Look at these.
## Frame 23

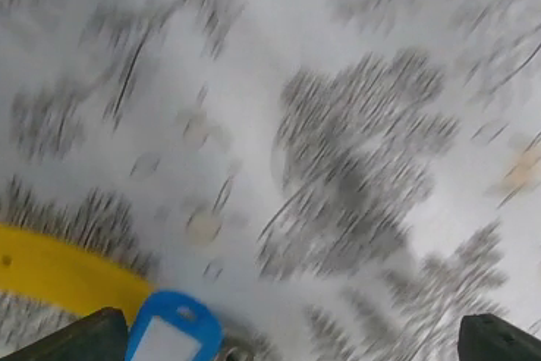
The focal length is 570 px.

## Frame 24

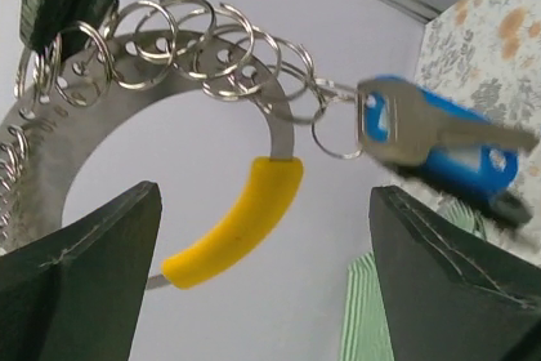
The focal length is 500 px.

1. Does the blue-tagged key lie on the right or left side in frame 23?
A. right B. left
B
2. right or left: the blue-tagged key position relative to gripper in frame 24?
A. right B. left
A
